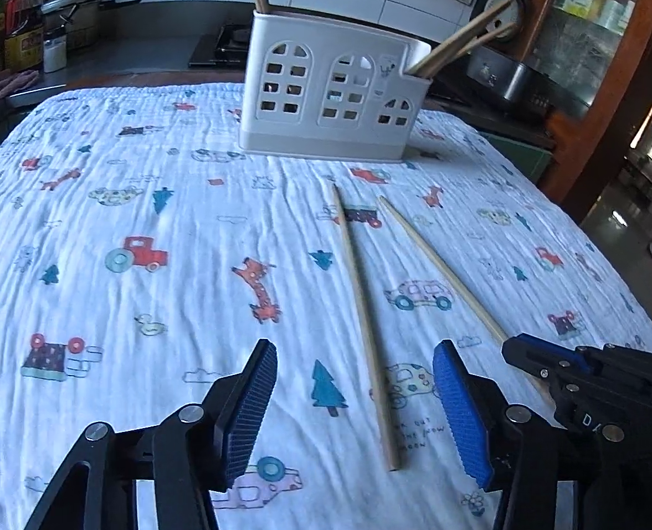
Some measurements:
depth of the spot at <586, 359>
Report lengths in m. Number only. 0.157
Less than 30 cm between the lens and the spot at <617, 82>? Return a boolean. false
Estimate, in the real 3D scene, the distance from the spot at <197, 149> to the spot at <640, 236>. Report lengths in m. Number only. 4.761
